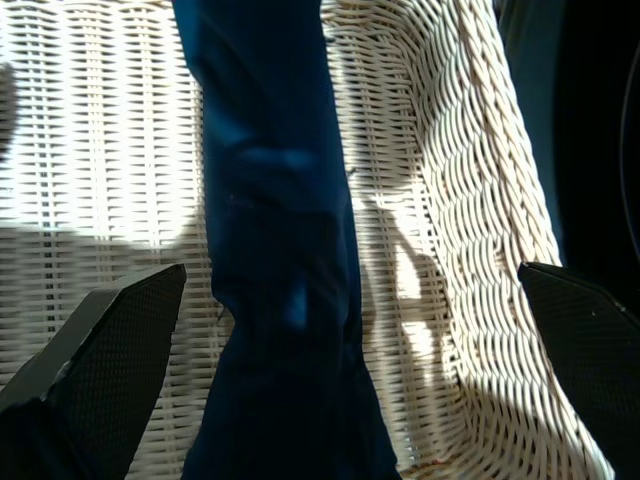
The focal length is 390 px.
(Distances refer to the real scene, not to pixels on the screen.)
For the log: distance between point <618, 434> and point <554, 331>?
Close to 22 millimeters.
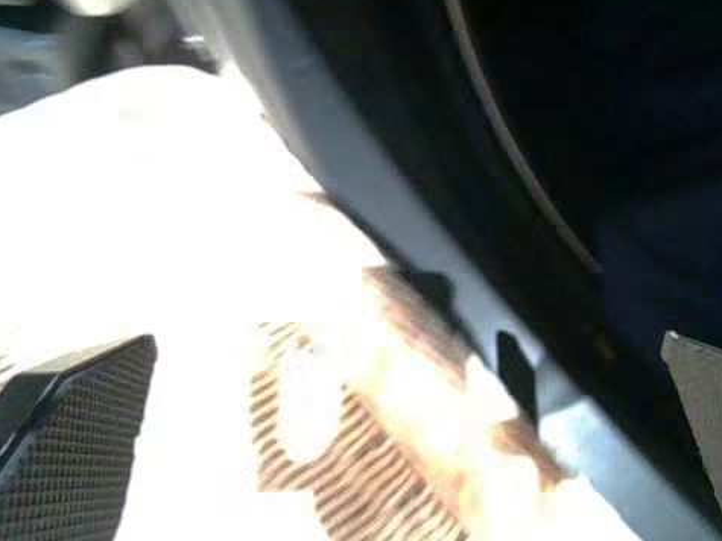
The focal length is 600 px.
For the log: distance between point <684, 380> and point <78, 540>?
Close to 97 millimeters.
